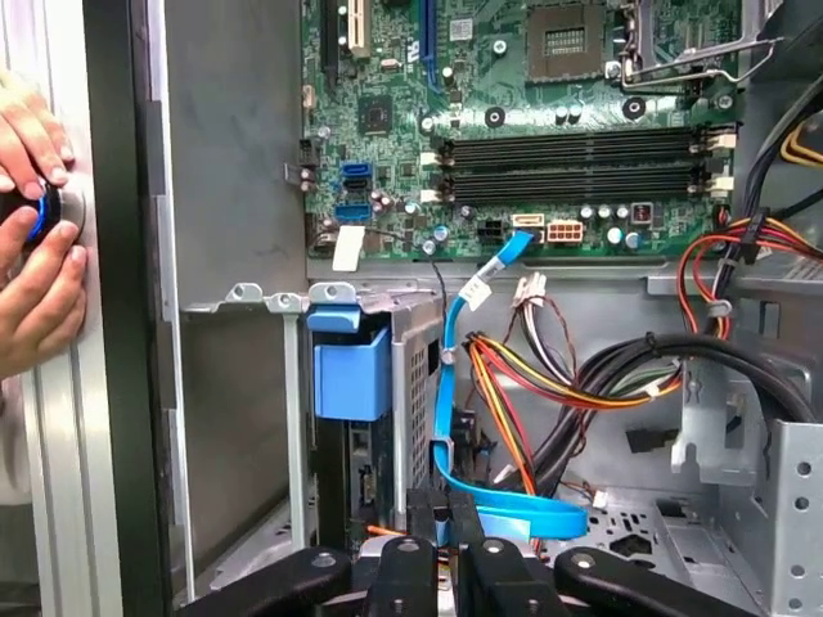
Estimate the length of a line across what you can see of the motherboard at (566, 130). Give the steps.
Actual size ≈ 23.8 cm
Opposite edges: (305, 130), (736, 130)
Apparent size = 736 − 305 = 431 px
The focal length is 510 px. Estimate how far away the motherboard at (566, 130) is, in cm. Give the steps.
Distance from the camera = focal length × actual size / apparent size = 510 × 23.8 / 431 = 28.2 cm
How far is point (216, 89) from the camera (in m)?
0.24
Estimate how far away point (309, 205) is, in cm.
32.1
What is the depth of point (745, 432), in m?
0.24
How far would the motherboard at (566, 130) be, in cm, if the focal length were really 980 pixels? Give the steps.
Distance from the camera = focal length × actual size / apparent size = 980 × 23.8 / 431 = 54.1 cm
